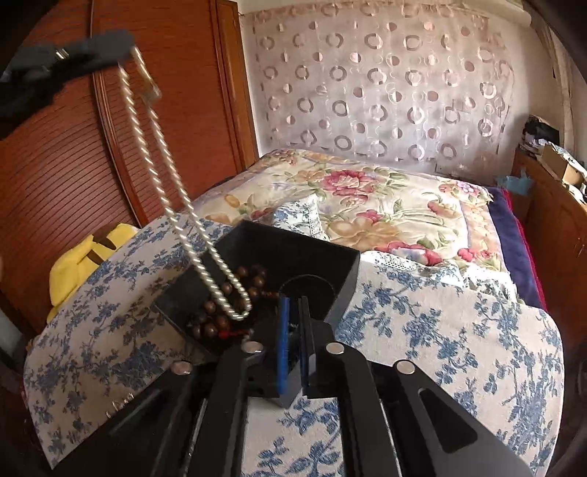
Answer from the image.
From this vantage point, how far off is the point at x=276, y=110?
Approximately 73.7 in.

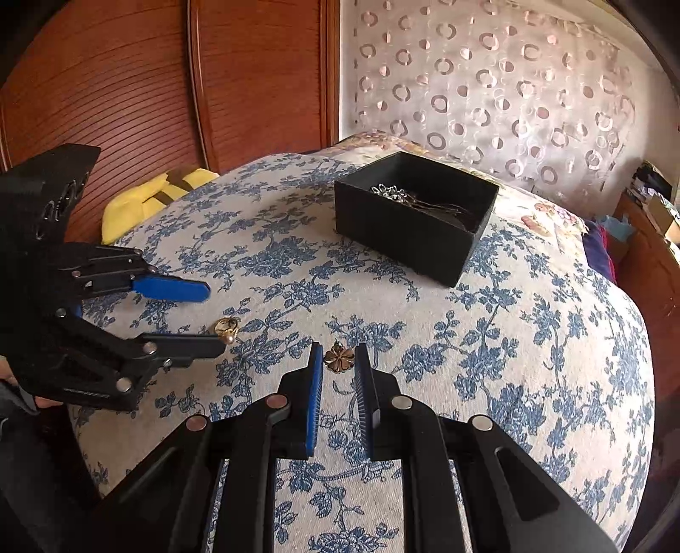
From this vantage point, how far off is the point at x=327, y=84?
Approximately 41.3 in.

